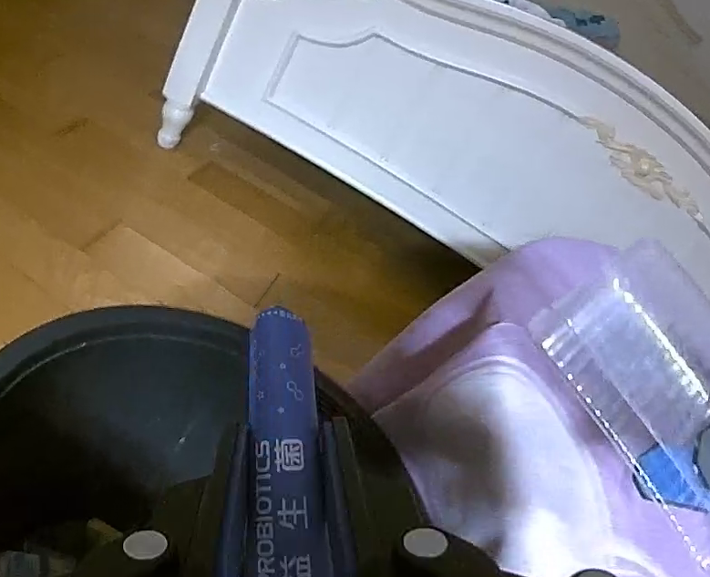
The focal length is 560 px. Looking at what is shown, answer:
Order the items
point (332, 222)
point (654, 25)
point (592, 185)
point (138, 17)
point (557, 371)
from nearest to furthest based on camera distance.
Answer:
point (557, 371), point (592, 185), point (332, 222), point (138, 17), point (654, 25)

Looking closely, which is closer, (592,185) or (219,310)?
(219,310)

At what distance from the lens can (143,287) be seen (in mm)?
939

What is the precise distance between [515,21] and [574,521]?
3.305ft

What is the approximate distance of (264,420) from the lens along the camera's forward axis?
12.9 cm

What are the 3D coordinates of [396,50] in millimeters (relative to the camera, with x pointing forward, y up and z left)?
(1076, 484, -93)

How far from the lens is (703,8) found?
245.1 centimetres

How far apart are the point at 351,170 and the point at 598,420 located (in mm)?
1060

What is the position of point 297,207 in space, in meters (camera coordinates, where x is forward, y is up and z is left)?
(1.360, 0.198, 0.139)

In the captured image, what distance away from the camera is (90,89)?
1.314 metres

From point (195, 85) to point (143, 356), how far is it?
104.0cm

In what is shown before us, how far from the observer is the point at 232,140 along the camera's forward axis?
1452 mm

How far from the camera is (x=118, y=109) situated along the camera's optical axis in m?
1.305

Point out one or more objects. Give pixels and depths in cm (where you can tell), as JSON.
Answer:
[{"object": "white bed", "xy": [435, 84], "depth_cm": 109.6}, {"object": "black trash bin", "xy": [6, 421], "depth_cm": 22.8}, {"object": "purple-covered table", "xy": [526, 421], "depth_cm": 22.6}, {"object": "clear container", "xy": [635, 366]}]

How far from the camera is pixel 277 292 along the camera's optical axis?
3.644ft

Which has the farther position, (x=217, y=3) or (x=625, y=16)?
(x=625, y=16)

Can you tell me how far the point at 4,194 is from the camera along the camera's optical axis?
2.988 ft

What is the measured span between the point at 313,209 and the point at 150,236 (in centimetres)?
46.9
